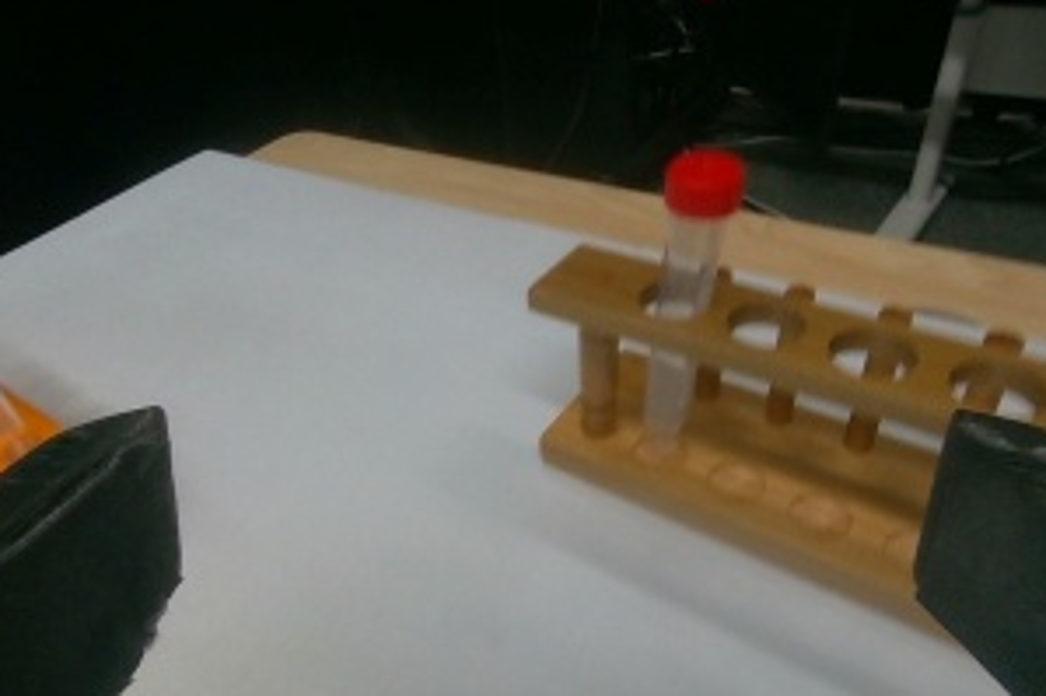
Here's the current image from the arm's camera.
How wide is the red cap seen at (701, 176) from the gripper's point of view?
2.0 cm
